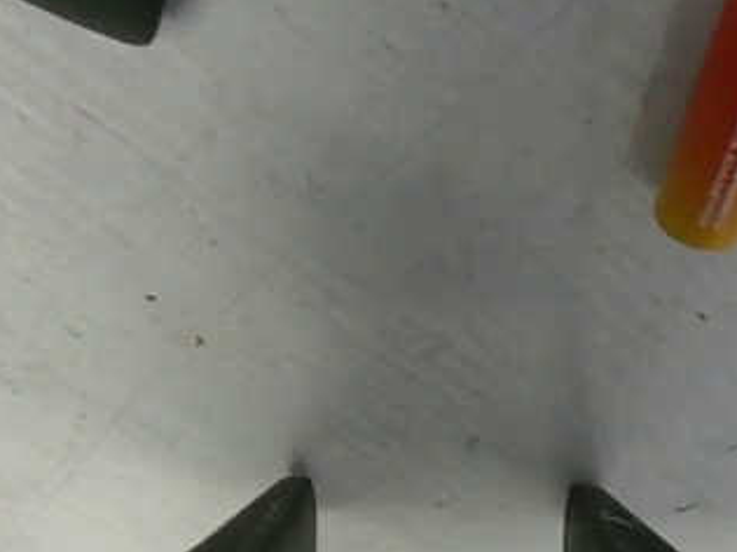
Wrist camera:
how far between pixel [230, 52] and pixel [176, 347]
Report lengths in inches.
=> 1.8 inches
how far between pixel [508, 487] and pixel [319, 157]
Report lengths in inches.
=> 2.6 inches
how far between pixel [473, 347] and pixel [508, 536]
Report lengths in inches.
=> 1.8 inches
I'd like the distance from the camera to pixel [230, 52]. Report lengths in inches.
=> 3.8 inches
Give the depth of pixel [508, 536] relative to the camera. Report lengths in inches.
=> 6.0 inches
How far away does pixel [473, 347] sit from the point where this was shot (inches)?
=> 4.8 inches
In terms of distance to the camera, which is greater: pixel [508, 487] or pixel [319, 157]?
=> Pixel [508, 487]
